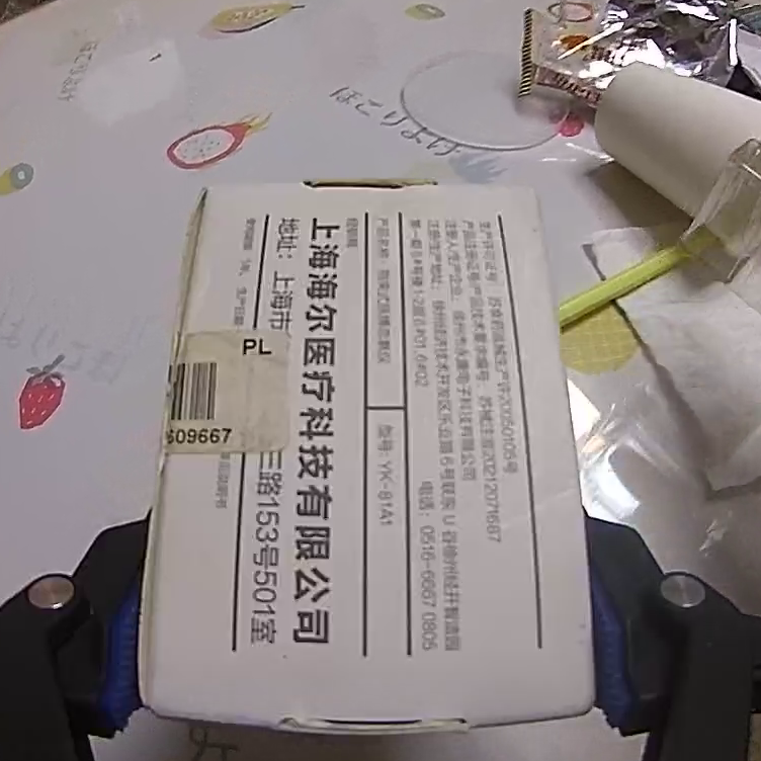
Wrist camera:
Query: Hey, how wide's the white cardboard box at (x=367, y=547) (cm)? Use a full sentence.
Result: The width across the white cardboard box at (x=367, y=547) works out to 6.0 cm.
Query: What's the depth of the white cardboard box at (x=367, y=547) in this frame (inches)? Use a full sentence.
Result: From the viewpoint of this photo, the white cardboard box at (x=367, y=547) is 3.2 in away.
